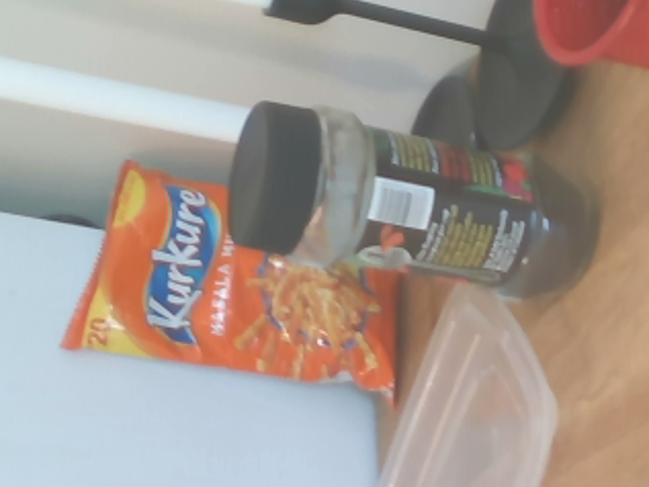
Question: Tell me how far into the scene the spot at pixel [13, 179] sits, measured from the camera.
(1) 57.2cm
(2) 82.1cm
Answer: 2

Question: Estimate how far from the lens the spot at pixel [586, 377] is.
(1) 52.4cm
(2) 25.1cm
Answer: 1

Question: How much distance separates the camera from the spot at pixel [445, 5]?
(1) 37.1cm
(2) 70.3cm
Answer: 2

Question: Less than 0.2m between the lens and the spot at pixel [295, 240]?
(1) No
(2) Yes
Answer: 1

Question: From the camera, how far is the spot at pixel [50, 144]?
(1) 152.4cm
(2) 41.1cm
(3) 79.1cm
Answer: 3

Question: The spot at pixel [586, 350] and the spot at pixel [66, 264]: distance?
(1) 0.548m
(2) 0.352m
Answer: 2

